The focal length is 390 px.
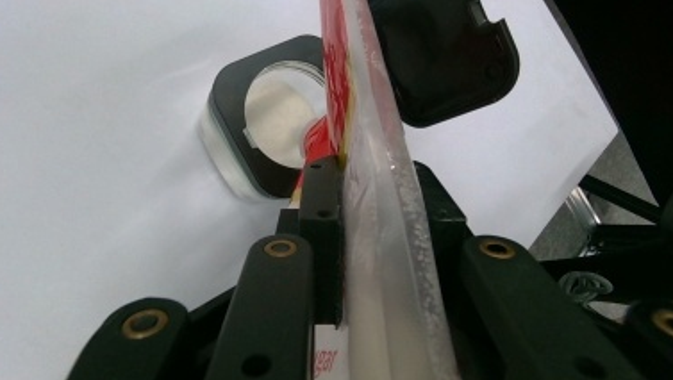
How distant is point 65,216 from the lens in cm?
22.2

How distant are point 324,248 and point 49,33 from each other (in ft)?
0.798

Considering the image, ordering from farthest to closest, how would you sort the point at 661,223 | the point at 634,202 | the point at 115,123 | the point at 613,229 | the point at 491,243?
the point at 613,229, the point at 634,202, the point at 661,223, the point at 115,123, the point at 491,243

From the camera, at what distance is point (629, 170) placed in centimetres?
146.5

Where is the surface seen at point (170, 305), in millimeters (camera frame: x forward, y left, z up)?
(64, 28, -19)

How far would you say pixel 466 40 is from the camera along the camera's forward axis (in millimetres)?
164

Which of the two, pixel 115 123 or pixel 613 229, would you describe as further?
pixel 613 229

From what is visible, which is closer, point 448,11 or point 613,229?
point 448,11

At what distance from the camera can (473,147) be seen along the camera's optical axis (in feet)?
1.153

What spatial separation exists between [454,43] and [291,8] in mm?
163

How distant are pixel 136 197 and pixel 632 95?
1254mm

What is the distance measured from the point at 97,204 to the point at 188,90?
0.092m

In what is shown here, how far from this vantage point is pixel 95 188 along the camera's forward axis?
0.229 meters

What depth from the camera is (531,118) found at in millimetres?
382

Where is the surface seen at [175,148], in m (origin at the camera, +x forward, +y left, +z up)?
(0.249, 0.105, 0.027)

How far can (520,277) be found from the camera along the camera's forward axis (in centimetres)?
6.8

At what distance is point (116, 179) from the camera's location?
23.4 centimetres

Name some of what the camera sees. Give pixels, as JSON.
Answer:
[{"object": "container", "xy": [268, 122]}, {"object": "bag", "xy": [366, 77]}]
